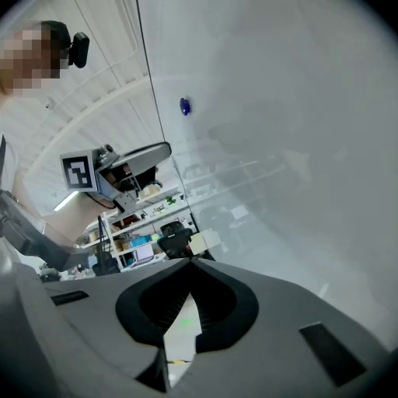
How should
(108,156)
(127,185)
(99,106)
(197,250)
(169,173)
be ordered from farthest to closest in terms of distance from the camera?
(169,173) > (99,106) > (197,250) > (127,185) > (108,156)

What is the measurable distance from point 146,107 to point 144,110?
0.058m

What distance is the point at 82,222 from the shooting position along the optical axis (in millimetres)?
174

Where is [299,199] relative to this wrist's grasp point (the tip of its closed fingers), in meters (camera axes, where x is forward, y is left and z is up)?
(-0.021, -0.103, 0.049)

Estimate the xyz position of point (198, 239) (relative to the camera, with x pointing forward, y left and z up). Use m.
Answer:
(0.851, 0.001, -0.305)

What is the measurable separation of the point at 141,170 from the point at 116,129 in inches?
102.48

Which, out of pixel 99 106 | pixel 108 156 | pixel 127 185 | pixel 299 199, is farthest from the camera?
pixel 99 106

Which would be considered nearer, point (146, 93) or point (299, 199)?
point (299, 199)

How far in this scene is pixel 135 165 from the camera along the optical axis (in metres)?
0.176

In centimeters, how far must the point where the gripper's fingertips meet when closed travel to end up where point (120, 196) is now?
17.3

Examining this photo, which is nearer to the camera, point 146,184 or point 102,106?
point 146,184

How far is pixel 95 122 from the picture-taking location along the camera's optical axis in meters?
1.402

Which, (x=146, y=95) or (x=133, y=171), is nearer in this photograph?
(x=133, y=171)

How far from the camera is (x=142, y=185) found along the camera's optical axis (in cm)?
24.8

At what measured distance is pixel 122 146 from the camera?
7.473 feet

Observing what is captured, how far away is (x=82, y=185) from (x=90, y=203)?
51 millimetres

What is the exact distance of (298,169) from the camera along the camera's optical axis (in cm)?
7.7

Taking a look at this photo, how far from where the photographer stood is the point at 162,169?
3.700 meters

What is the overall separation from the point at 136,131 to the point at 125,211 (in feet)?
8.783

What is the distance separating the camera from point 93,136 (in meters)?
1.626

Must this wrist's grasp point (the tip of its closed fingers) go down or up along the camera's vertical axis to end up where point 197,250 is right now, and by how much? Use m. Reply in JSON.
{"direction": "down", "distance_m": 0.336}

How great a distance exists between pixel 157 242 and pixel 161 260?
40.8cm

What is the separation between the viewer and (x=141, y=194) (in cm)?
268.5

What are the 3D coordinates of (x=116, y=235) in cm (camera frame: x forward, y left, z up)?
(269.2, 223.6, -102.9)

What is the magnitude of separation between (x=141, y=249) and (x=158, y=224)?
2.291m

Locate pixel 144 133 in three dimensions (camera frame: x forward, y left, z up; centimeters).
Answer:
(229.4, 121.4, 148.2)

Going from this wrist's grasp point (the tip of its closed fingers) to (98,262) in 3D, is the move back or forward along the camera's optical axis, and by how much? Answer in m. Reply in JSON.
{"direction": "forward", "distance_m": 1.223}
